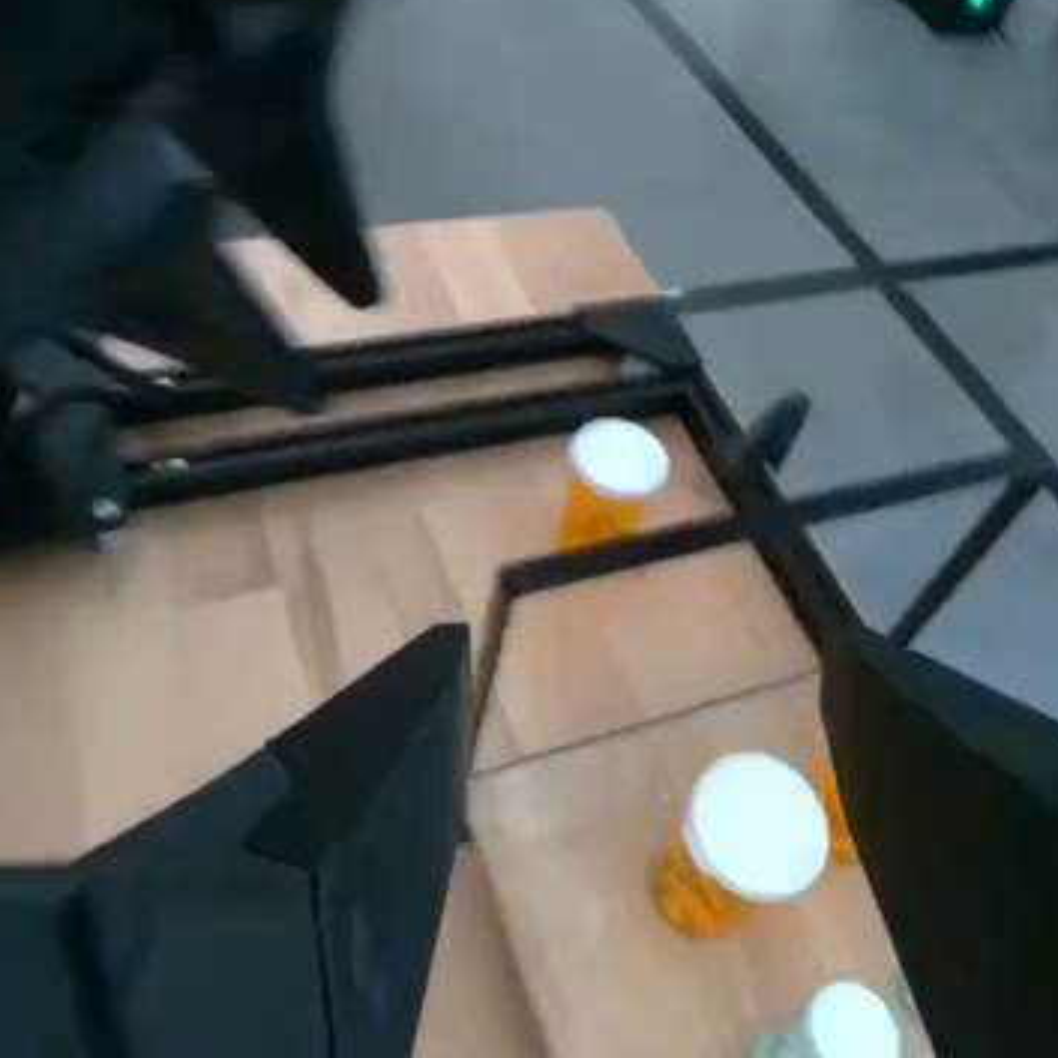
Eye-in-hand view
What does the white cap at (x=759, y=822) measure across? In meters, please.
Around 0.045 meters.
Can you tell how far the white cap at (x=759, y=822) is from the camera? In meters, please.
Around 0.302 meters.
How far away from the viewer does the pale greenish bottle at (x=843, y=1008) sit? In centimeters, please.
Around 27.7 centimeters.
